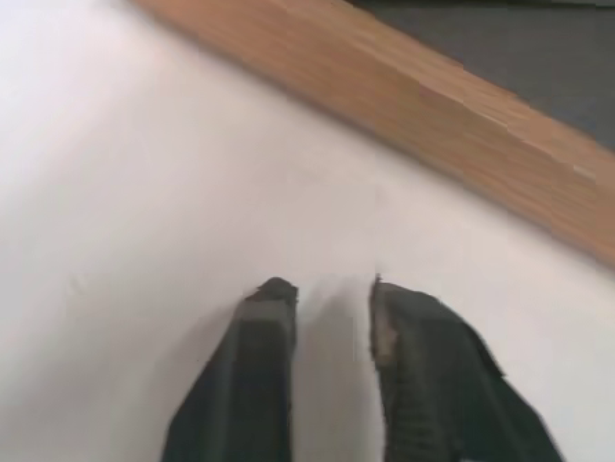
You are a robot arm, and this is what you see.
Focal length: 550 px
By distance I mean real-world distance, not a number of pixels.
Between the point at [559, 217] and the point at [441, 157], the distance is 3.0 centimeters.
In camera coordinates, the point at [559, 217] has a depth of 12.5 centimeters.
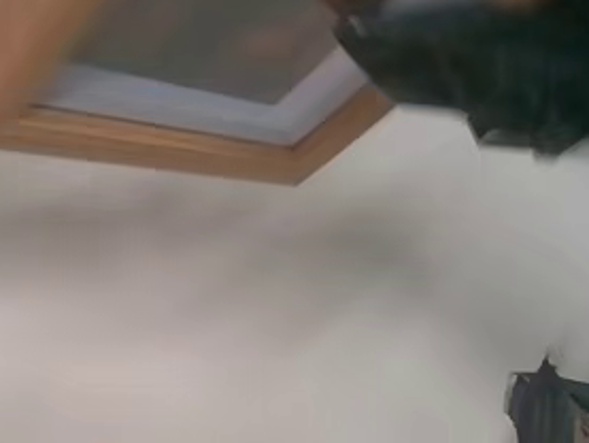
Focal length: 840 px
Between the point at [526, 1] and the point at [247, 290], the distance is 13.0 centimeters.
In camera coordinates, the point at [173, 130] has a depth of 22.5 centimeters.
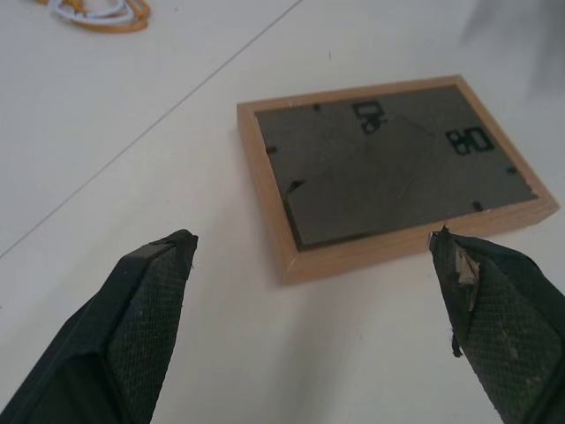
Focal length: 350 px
Between the point at [476, 114] and the point at [530, 67], the distance is 9.9 centimeters.
In camera coordinates, the point at [287, 174] has a depth of 18.3 centimeters.
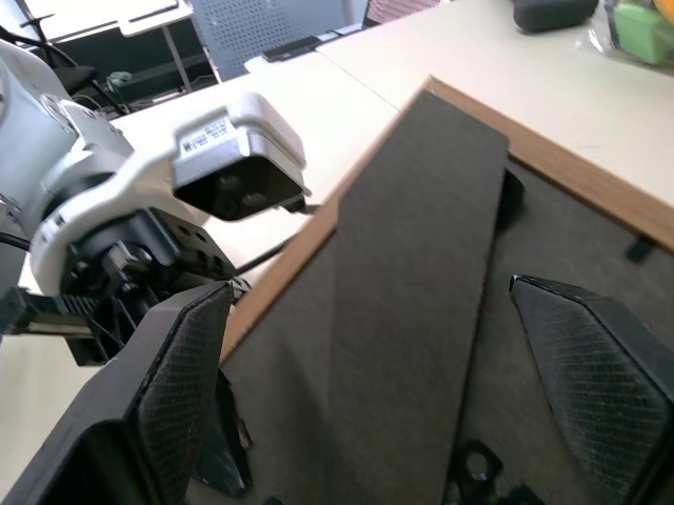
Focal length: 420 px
Between the point at [394, 443] and the point at [484, 392], the distance is 2.6 centimeters.
In camera coordinates, the point at [199, 350] has a depth of 8.0 centimeters.
